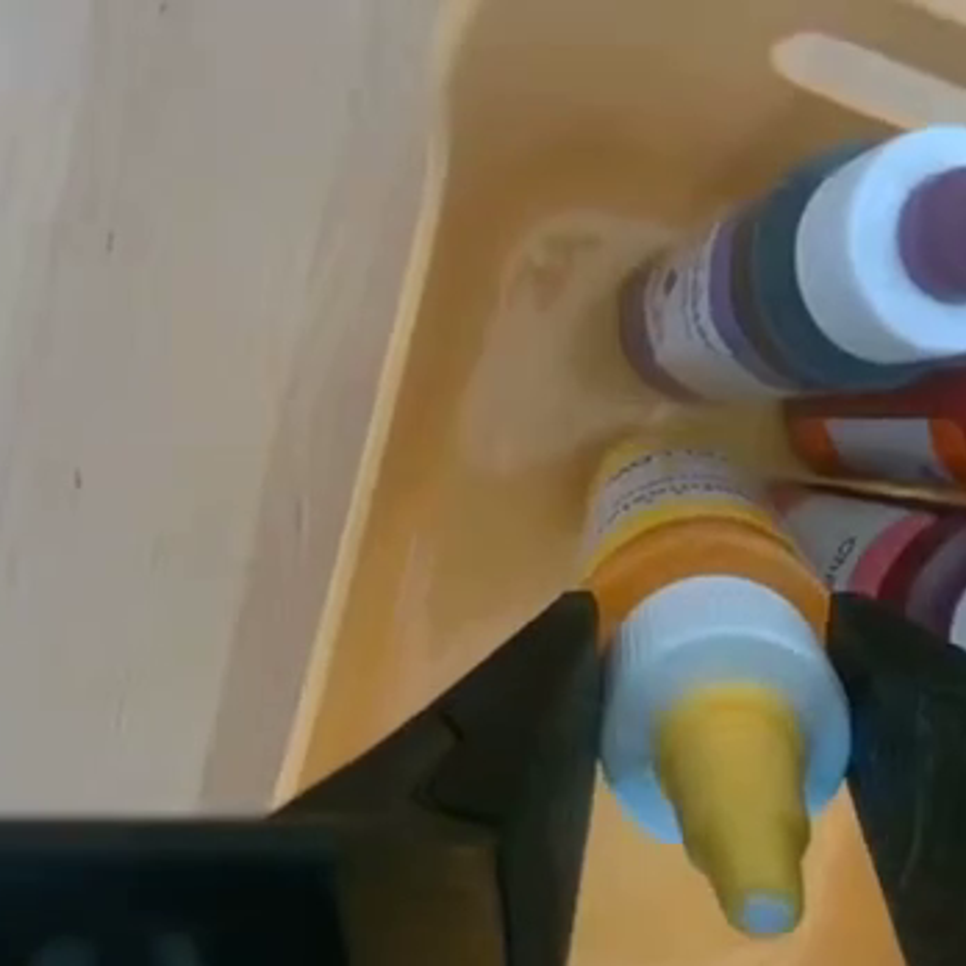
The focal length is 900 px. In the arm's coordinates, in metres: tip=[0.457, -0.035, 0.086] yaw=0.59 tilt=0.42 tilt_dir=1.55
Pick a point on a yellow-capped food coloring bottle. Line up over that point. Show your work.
Yellow-capped food coloring bottle: pixel (700, 667)
Going straight down, the gripper lands at: (699, 653)
Offset right in the image ≈ -0.007 m
Offset up in the image ≈ 0.002 m
Image right, in the arm's axes = (cos(yaw), sin(yaw)) = (cos(0.59), sin(0.59)) = (0.831, 0.556)
Image up, in the arm's axes = (-sin(yaw), cos(yaw)) = (-0.556, 0.831)
Move = offset right × image right + offset up × image up = -0.007 × (0.831, 0.556) + 0.002 × (-0.556, 0.831) = (-0.007, -0.002) m
Target = tip + move = (0.457, -0.035) + (-0.007, -0.002) = (0.450, -0.037) m
Length of the move = √((-0.007)² + (-0.002)²) = 0.007 m
Already lined up (within 0.02 m)? 0.007 < 0.02, so yes
